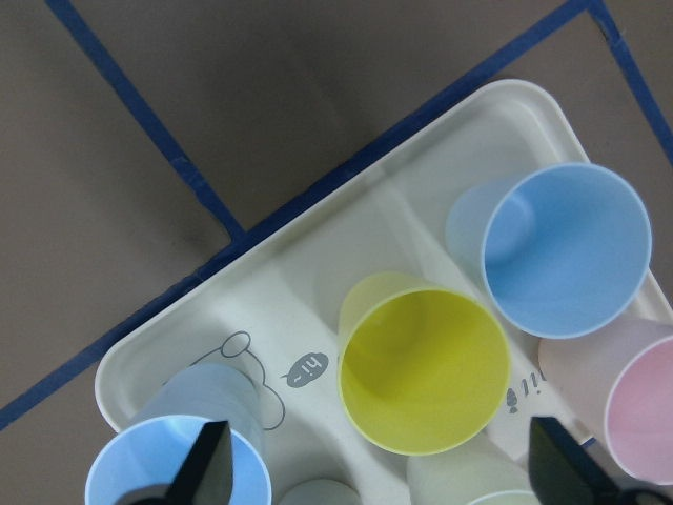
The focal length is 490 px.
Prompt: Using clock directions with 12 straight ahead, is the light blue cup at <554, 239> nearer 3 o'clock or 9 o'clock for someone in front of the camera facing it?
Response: 9 o'clock.

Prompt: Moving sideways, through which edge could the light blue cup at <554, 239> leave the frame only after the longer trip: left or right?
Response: Left.

